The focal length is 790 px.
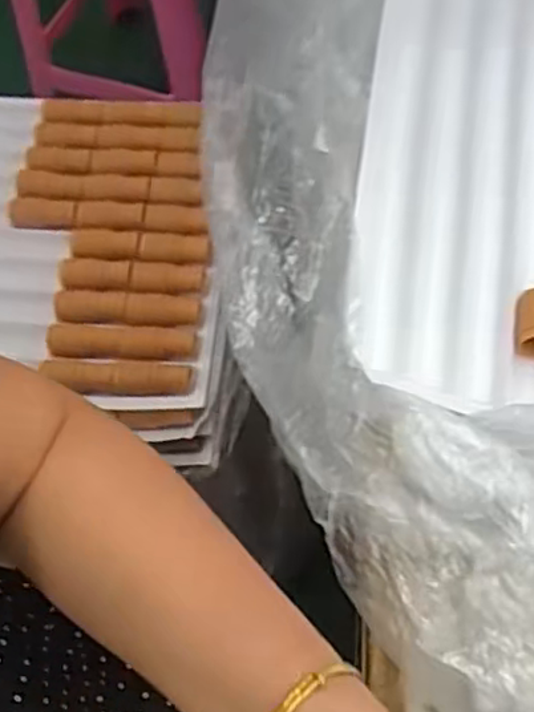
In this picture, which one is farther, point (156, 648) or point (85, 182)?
point (85, 182)

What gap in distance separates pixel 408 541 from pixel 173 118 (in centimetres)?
49.9

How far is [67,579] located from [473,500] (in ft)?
0.605

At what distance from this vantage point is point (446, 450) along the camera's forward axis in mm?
371

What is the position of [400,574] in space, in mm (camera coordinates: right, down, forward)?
(61, 100, 354)

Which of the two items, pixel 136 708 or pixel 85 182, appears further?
pixel 85 182

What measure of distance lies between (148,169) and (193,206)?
0.211 ft

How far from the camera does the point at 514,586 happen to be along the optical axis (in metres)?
0.352

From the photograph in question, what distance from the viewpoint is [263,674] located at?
292mm

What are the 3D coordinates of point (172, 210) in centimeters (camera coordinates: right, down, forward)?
(-7.8, -11.9, 68.0)

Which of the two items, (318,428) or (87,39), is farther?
(87,39)

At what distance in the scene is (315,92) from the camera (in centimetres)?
50.1

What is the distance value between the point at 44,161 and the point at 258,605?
0.528 metres

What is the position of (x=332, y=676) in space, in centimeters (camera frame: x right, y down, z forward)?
(2.5, 12.1, 28.9)

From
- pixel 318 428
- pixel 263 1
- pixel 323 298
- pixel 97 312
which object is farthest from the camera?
pixel 97 312

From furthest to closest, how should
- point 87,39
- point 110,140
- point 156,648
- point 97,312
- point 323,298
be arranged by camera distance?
point 87,39 > point 110,140 > point 97,312 > point 323,298 > point 156,648

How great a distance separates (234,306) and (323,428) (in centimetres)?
9.4

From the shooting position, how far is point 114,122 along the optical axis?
74.2cm

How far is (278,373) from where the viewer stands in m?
0.416

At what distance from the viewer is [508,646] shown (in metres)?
0.333

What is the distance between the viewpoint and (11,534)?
0.336 meters

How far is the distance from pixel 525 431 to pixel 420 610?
103mm

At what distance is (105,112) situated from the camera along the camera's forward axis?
74.6cm
